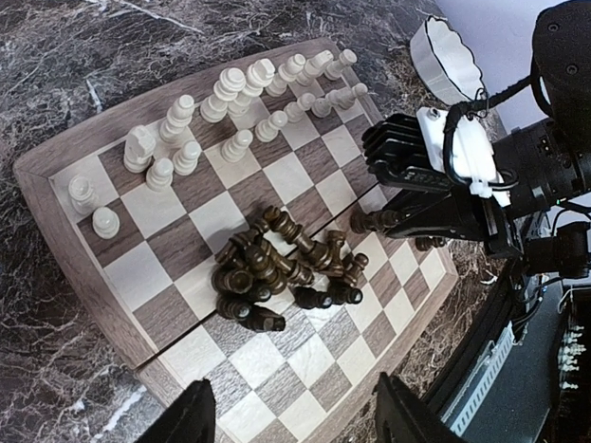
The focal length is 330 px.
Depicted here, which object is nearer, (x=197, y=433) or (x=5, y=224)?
(x=197, y=433)

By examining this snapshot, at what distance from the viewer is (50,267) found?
0.163 m

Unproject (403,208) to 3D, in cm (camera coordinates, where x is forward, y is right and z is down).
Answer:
(24.2, 8.3, -1.0)

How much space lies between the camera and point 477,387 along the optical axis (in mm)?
361

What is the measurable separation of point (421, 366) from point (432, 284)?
9.7 centimetres

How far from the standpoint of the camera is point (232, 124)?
215mm

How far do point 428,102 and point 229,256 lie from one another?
0.349 m

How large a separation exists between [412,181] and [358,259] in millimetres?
90

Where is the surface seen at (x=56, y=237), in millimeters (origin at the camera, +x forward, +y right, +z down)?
(148, -134, 9)

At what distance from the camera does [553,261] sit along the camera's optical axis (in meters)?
0.418

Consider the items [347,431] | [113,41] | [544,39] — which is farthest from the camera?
[347,431]

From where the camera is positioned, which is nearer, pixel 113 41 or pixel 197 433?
pixel 197 433

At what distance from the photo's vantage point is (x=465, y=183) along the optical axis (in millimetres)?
146

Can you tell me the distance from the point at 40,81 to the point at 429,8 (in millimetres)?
600

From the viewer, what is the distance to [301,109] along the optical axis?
0.228 meters

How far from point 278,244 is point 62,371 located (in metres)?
0.170

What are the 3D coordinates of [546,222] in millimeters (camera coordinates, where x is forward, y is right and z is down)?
(587, 570, 2)

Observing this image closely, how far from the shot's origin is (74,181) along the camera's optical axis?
133 millimetres

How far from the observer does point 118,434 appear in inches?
6.43

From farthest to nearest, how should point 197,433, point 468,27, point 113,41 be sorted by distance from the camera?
point 468,27 > point 113,41 > point 197,433

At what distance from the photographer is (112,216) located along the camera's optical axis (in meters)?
0.148

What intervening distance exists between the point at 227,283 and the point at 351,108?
0.191m

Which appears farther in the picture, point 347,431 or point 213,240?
point 347,431
